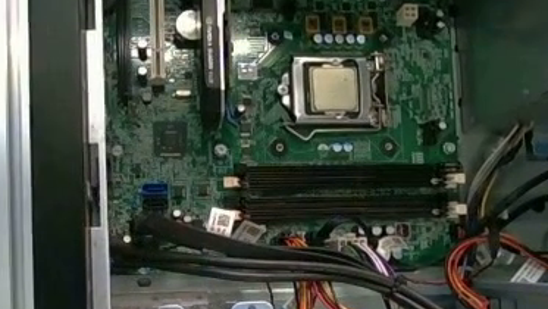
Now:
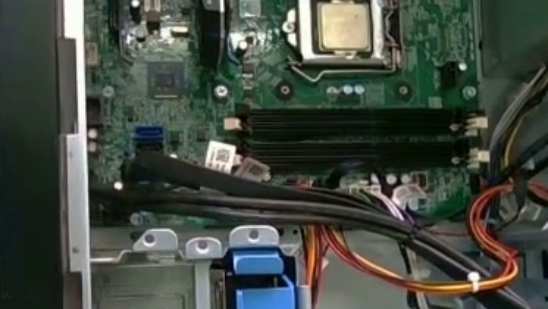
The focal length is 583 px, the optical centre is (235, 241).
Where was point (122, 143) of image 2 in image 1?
[130, 198]
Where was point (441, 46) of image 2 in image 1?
[423, 105]
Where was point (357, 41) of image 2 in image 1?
[346, 103]
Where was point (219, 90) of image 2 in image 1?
[219, 148]
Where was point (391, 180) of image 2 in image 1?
[377, 231]
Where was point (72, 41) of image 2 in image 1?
[95, 145]
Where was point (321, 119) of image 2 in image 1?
[312, 175]
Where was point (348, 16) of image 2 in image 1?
[338, 80]
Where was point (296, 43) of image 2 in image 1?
[289, 104]
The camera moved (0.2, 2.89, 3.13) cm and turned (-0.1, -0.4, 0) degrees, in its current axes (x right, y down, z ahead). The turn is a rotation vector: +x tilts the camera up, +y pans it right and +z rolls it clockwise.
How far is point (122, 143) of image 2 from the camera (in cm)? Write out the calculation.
Match in image 1: (130, 198)
Lens distortion: small
Corrected for the turn = (130, 198) rotated by (0.1, 0.4, 0) degrees = (134, 197)
Parallax in y = 197 - 143 = 54 px
Pixels from centre = 197 - 241 = -44 px
Depth = (focal length · move down - pixels from centre · move ahead) / parallax = (583 · 2.89 - (-44) · 3.13) / 54 = (1684.87 - (-137.72)) / 54 = 1822.59 / 54 = 33.8 cm
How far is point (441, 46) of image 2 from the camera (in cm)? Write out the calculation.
Match in image 1: (423, 105)
Lens distortion: small
Corrected for the turn = (423, 105) rotated by (0.1, 0.4, 0) degrees = (428, 104)
Parallax in y = 104 - 46 = 58 px
Pixels from centre = 104 - 241 = -137 px
Depth = (focal length · move down - pixels from centre · move ahead) / parallax = (583 · 2.89 - (-137) · 3.13) / 58 = (1684.87 - (-428.81)) / 58 = 2113.68 / 58 = 36.4 cm
